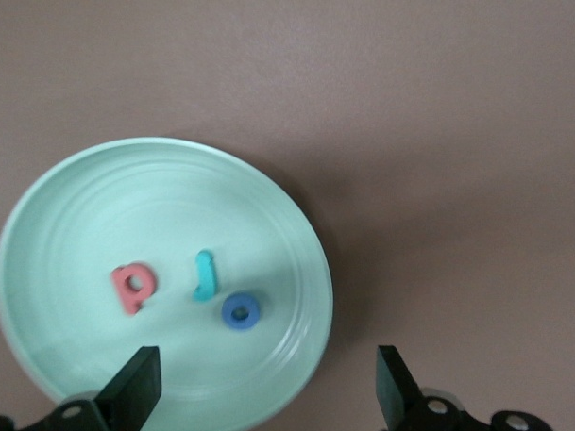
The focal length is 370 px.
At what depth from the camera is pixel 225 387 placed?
0.805ft

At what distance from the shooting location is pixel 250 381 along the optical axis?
0.795 ft

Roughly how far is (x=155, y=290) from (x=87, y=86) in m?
0.13

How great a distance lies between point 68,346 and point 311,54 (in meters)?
0.24

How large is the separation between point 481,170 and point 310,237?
0.381 ft

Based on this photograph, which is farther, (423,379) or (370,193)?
(423,379)

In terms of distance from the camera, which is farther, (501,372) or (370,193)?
(501,372)

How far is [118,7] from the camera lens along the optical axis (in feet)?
0.67

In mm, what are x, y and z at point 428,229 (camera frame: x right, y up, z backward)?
(90, -9, -233)

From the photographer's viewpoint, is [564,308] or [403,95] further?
[564,308]

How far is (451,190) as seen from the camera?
227mm

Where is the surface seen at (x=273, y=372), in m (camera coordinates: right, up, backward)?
(-0.009, -0.103, -0.238)

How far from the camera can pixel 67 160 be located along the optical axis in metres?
0.20

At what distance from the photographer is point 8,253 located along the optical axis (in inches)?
8.32

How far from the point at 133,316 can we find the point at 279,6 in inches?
8.23

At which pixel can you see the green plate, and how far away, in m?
[63,203], 0.213 m

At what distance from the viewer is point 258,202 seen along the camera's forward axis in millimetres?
212

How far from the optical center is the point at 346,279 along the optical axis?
0.24 m
